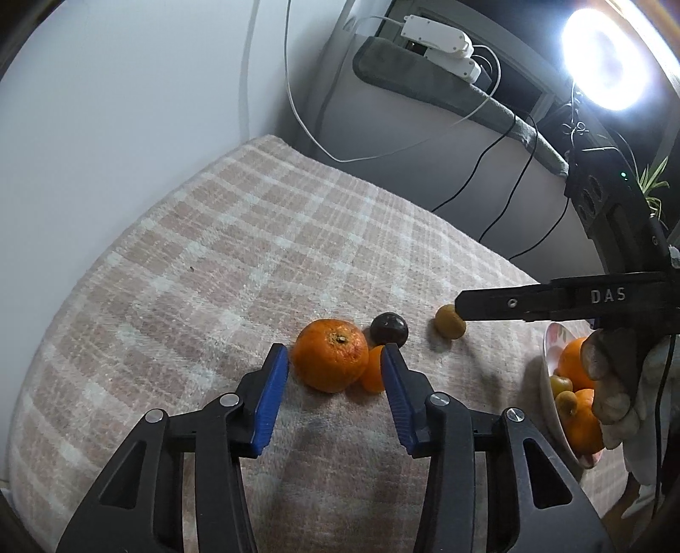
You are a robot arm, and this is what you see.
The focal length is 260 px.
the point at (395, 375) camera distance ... 9 cm
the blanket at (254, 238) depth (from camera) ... 19 cm
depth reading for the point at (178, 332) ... 12 cm
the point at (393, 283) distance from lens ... 21 cm
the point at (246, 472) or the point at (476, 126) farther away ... The point at (476, 126)
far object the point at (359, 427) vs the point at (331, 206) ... The point at (331, 206)
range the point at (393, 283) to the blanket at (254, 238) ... 11 cm
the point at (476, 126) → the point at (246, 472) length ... 50 cm
